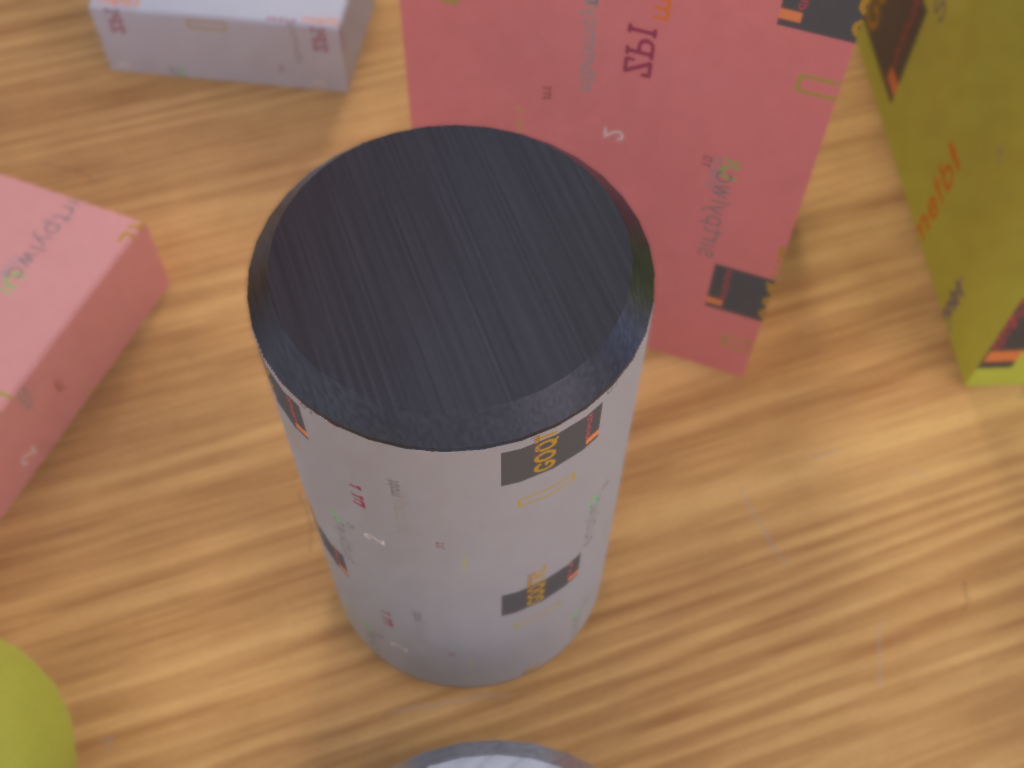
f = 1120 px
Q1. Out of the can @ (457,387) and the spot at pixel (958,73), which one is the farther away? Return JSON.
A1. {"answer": "spot at pixel (958,73)"}

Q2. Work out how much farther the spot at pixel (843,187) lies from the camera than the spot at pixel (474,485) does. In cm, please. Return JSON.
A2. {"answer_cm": 17.6}

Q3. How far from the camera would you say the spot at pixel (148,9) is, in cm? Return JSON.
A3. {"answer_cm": 35.2}

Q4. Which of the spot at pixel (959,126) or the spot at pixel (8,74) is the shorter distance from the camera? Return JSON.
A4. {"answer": "spot at pixel (959,126)"}

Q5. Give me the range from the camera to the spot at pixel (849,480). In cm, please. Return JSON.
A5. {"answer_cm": 29.4}

